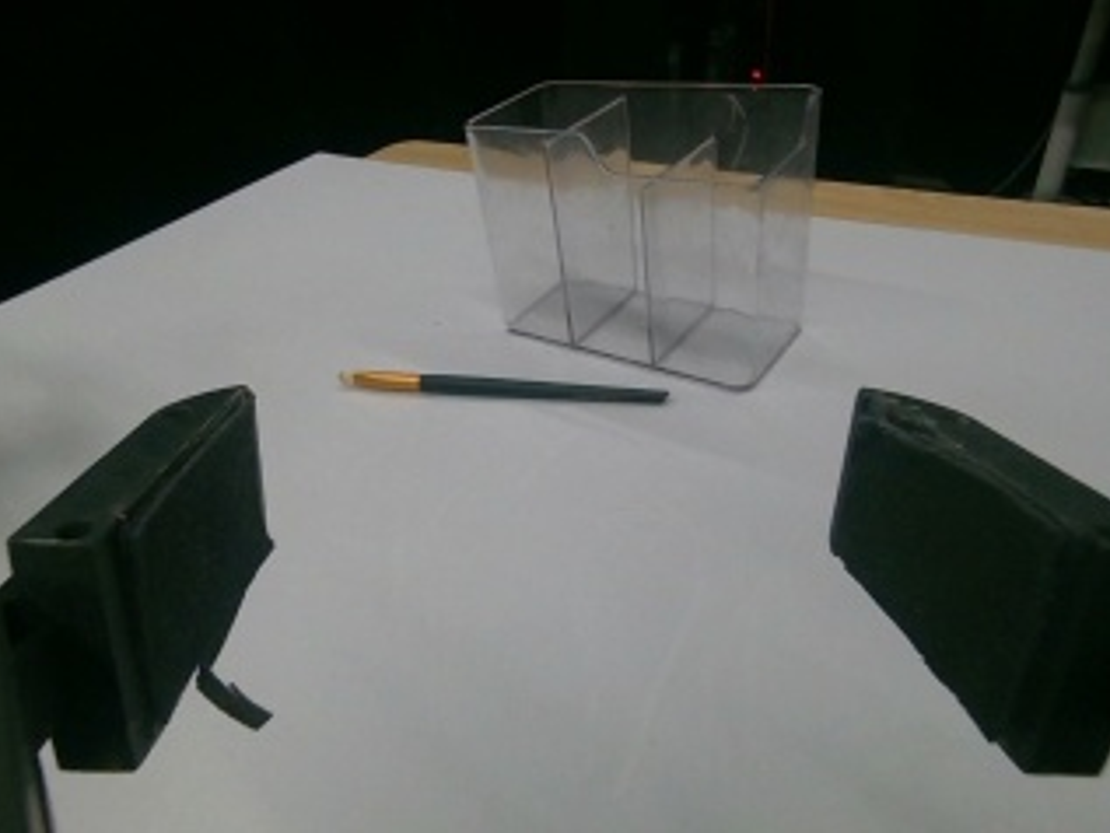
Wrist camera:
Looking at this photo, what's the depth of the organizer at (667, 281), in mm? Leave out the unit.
294

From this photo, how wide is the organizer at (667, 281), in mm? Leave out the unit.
132

